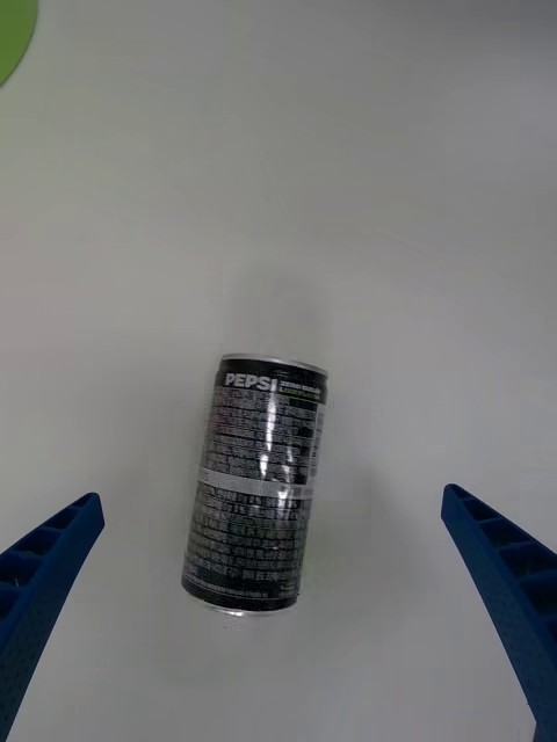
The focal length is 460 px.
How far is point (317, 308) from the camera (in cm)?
23.9
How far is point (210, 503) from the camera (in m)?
0.190
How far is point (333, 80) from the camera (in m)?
0.256
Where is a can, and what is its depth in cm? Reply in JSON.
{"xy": [254, 495], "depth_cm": 18.5}
